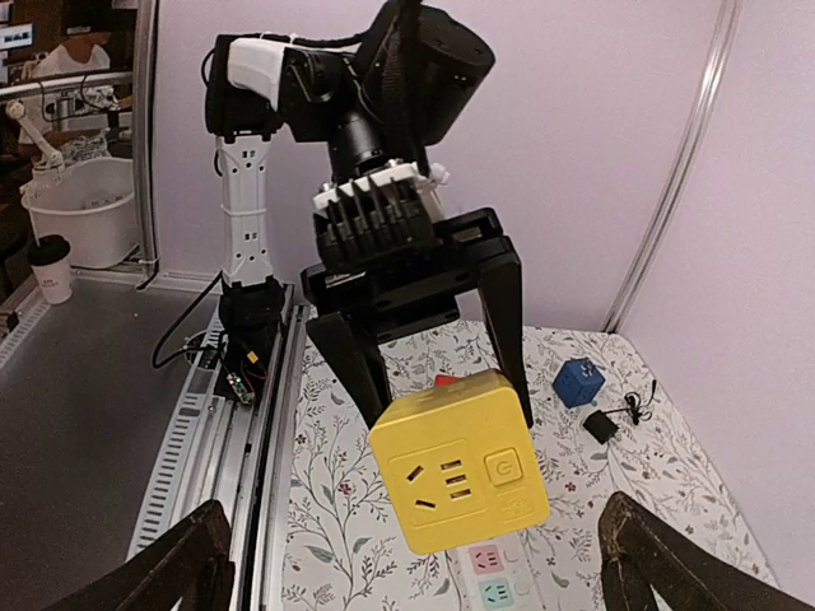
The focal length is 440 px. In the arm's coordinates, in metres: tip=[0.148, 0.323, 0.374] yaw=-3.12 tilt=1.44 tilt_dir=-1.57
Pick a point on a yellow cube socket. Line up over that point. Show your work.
Yellow cube socket: at (453, 452)
Spot straight below the gripper: below the image
Error right in the image ≈ 0.021 m
Error up in the image ≈ 0.051 m
Image right, in the arm's axes = (cos(yaw), sin(yaw)) = (cos(-3.12), sin(-3.12)) = (-1.000, -0.022)
Image up, in the arm's axes = (-sin(yaw), cos(yaw)) = (0.022, -1.000)
Move = error right × image right + error up × image up = 0.021 × (-1.000, -0.022) + 0.051 × (0.022, -1.000) = (-0.020, -0.051) m
Goal = tip + move = (0.148, 0.323) + (-0.020, -0.051) = (0.128, 0.272) m
Distance to move = √((-0.020)² + (-0.051)²) = 0.055 m
Lined up already (within 0.02 m)? 0.055 ≥ 0.02, so no
